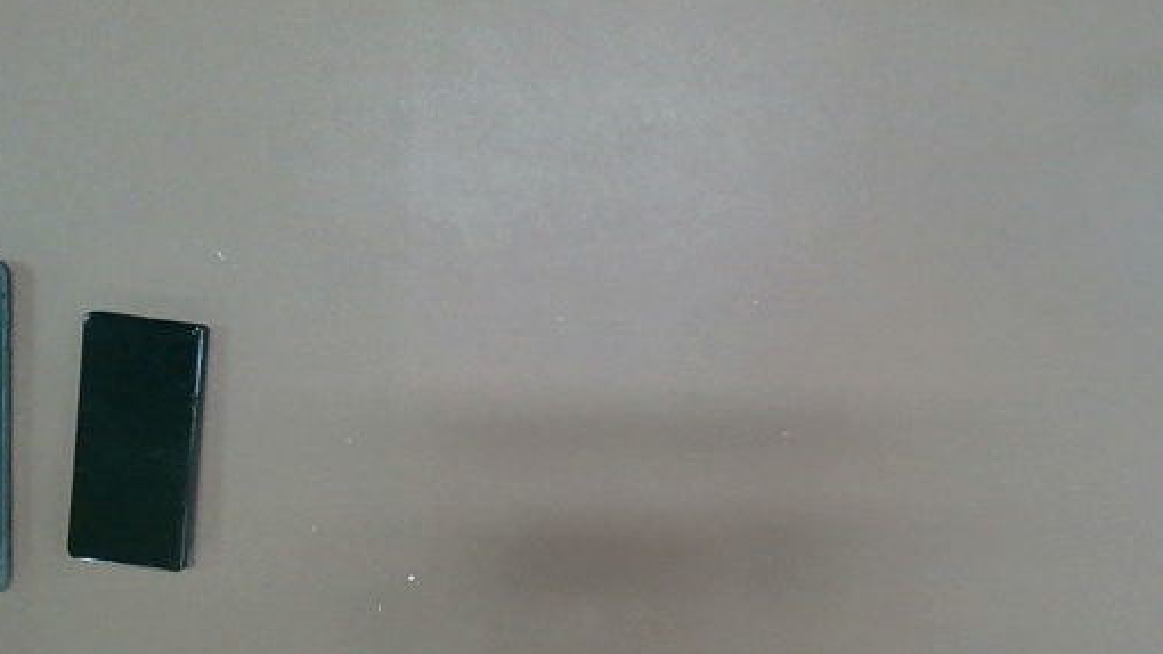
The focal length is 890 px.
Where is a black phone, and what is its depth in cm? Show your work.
Position in the image: (142, 374)
Endpoints: (128, 563), (146, 319)
Span in pixels = sqrt((146 - 128)^2 + (563 - 319)^2) = 245 px
True span ≈ 15.5 cm
Distance = focal length * true span / span in pixels = 890 * 15.5 / 245 = 56.3 cm
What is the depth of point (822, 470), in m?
0.572
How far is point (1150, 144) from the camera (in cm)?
55.2
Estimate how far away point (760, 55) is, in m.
0.536
